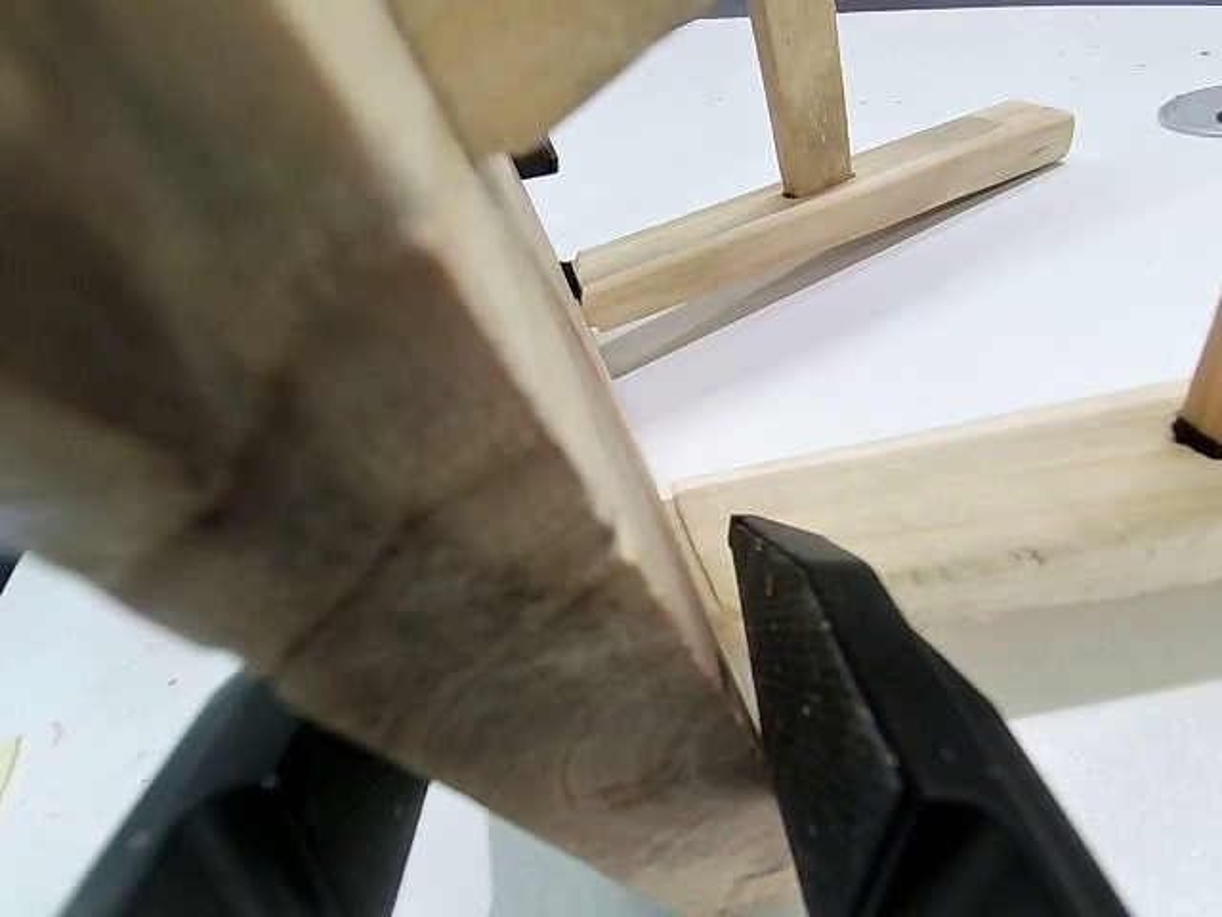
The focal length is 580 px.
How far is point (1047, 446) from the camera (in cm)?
13.4
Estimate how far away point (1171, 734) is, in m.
0.106
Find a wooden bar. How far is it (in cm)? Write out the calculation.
Location: (795, 29)
Endpoints: (768, 100), (842, 89)
Size in pixels = sqrt((842 - 768)^2 + (100 - 89)^2) = 75 px
Physical size: about 3.0 cm
Distance = focal length * physical size / size in pixels = 580 * 3.0 / 75 = 23.2 cm
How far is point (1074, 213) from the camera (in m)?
0.238
